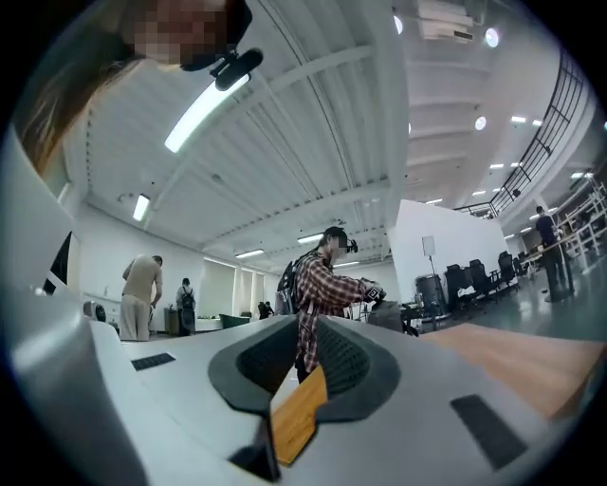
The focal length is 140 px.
What depth would a depth sensor at the camera report for the spot at pixel column 207, row 160 in feet? Answer in JSON.
=> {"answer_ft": 5.4}
In this picture, how far from the camera is the plaid shirt in feet? Answer in JSON.
=> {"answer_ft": 2.3}
